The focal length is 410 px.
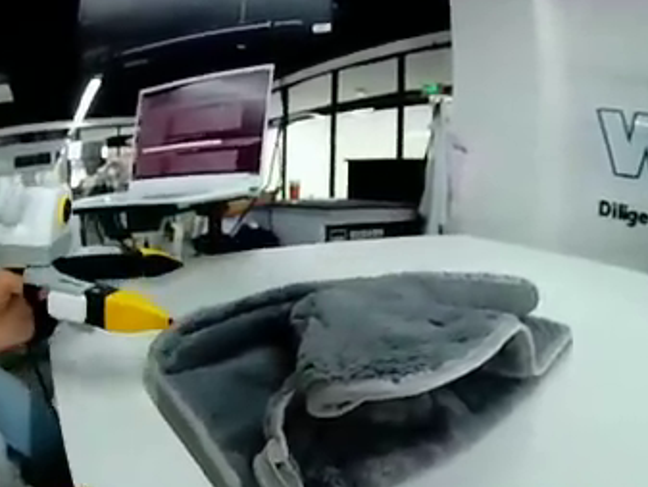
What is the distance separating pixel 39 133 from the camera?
5043 mm

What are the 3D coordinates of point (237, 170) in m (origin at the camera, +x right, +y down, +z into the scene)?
(-0.160, -0.140, 0.751)

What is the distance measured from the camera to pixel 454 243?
1.086 meters

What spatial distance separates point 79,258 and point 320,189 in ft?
15.511

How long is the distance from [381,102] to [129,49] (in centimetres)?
376.4

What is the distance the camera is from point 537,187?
244.6cm

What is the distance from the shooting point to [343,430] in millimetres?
200

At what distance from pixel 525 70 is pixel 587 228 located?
112.6 centimetres

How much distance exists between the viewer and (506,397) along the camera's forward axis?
0.244 meters

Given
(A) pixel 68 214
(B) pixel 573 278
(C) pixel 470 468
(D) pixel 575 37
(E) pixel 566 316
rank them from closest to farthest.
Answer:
(C) pixel 470 468 → (A) pixel 68 214 → (E) pixel 566 316 → (B) pixel 573 278 → (D) pixel 575 37

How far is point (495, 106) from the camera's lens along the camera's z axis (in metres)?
2.581

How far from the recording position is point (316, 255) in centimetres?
78.9

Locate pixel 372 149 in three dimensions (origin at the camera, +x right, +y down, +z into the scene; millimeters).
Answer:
(517, -1032, 4356)

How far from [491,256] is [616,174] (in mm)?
2018

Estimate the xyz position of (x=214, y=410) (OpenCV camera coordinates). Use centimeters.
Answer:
(-6.1, 9.1, 20.5)

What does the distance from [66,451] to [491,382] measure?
27.9 centimetres

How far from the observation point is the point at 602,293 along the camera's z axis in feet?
1.894

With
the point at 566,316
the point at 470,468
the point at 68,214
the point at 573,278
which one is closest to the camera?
the point at 470,468

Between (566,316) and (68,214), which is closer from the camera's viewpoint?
(68,214)

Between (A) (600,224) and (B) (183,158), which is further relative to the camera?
(A) (600,224)

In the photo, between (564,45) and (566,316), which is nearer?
(566,316)

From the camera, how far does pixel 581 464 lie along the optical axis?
0.542 feet

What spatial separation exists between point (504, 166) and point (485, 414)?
2.696 m
